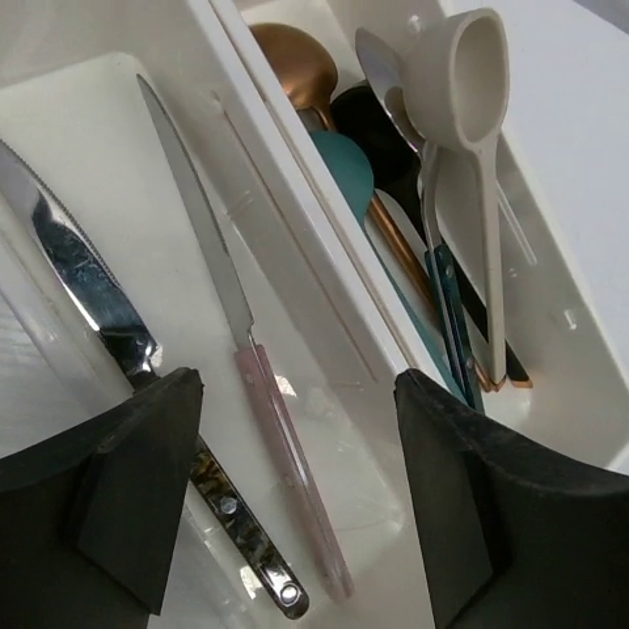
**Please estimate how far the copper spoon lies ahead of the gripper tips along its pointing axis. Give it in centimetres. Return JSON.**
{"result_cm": 14.3}

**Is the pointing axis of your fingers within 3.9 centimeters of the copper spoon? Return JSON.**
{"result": true}

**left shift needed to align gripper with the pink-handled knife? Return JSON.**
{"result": true}

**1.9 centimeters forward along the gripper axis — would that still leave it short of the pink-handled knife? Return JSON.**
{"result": true}

